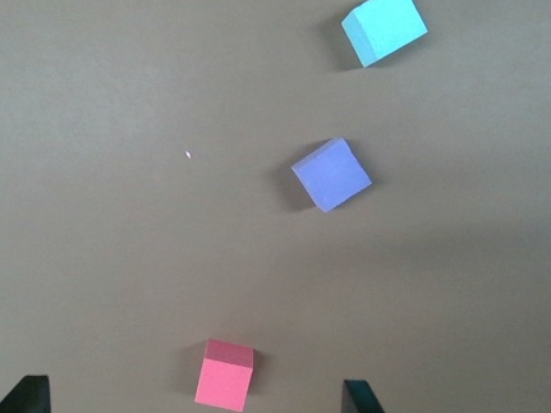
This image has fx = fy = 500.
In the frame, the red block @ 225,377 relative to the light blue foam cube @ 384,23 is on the left.
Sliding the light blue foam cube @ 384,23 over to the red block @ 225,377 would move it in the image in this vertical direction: down.
